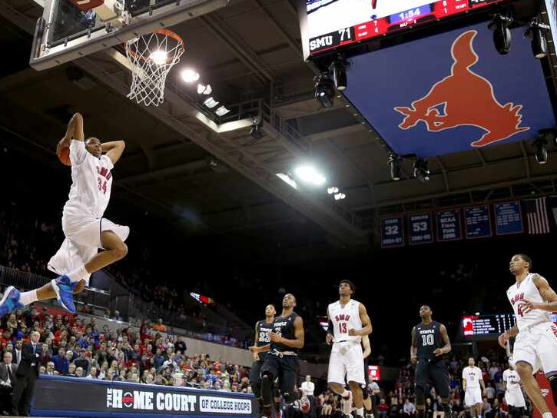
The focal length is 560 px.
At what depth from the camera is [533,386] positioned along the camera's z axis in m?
5.94

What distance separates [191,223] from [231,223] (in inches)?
90.7

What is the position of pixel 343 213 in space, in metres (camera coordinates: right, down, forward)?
(3.07, 0.23, 26.49)

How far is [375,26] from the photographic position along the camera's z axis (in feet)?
30.8

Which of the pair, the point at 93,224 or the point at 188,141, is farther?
the point at 188,141

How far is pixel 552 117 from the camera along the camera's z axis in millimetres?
12110

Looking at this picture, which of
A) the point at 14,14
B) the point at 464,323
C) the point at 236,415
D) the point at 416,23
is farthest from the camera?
the point at 464,323

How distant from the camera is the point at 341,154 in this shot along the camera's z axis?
867 inches

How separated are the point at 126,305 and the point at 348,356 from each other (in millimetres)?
14219

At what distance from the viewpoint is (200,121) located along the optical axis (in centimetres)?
1712

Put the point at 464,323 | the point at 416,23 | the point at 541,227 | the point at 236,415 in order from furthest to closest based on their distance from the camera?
the point at 464,323, the point at 541,227, the point at 236,415, the point at 416,23

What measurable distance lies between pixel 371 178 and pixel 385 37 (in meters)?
15.3

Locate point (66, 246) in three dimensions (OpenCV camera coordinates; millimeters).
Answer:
(-2021, 355, 5412)

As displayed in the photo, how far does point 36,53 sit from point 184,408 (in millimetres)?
6118

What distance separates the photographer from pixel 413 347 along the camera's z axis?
9537 millimetres

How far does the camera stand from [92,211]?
5368mm

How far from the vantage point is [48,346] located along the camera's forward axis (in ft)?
43.4

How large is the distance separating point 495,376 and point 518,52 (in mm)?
15476

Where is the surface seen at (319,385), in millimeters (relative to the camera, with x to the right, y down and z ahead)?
(2023, 8751, 27978)

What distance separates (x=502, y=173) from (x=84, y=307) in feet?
54.8

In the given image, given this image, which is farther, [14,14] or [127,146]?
[127,146]

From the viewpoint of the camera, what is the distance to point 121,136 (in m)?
21.8

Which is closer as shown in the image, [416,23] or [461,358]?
[416,23]
